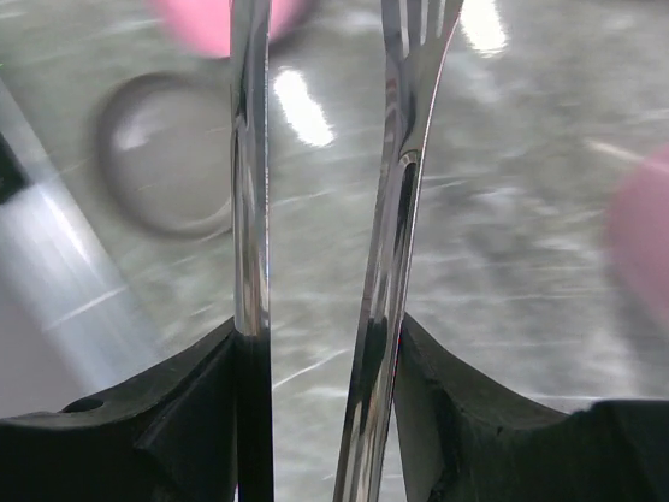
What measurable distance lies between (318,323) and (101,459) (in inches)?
11.80

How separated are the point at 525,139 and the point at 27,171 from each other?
36.8 cm

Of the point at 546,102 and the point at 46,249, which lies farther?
the point at 46,249

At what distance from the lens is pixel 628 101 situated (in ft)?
0.854

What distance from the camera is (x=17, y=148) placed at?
370 millimetres

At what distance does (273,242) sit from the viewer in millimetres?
340

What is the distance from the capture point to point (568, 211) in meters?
0.285

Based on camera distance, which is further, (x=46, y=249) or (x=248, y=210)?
(x=46, y=249)

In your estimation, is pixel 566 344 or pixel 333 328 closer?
pixel 566 344

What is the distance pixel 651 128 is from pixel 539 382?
0.174 m

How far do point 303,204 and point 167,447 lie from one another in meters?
0.261

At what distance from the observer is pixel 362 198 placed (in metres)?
0.314

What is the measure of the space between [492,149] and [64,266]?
34.7 cm

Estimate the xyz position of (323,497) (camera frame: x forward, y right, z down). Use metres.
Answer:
(0.401, -0.010, 0.212)

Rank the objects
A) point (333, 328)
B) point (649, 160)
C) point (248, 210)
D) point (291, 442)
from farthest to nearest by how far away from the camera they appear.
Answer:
1. point (291, 442)
2. point (333, 328)
3. point (649, 160)
4. point (248, 210)

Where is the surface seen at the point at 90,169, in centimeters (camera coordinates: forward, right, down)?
(36.1, -18.6, -6.2)

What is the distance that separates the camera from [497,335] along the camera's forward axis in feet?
1.048

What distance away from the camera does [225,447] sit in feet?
0.347

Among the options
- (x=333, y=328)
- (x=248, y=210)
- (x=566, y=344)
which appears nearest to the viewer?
(x=248, y=210)

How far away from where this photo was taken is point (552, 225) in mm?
289

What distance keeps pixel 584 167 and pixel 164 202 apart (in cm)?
27.5

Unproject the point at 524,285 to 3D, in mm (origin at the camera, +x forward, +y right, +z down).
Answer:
(305, 123, 23)

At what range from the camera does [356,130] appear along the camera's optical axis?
0.303m
